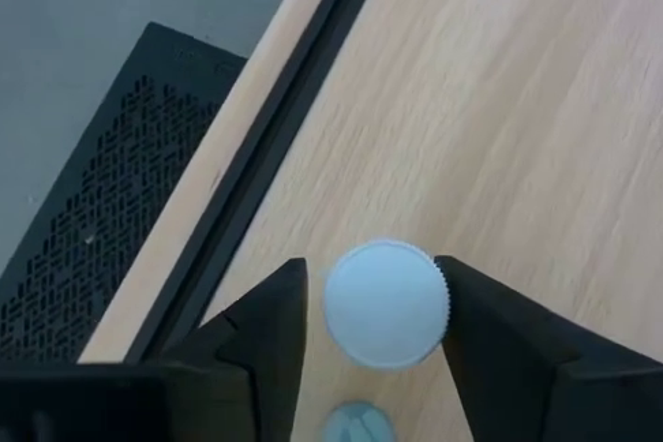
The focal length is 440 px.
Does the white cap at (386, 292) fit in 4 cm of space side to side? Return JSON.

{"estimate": true}

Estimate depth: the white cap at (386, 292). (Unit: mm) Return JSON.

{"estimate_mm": 87}

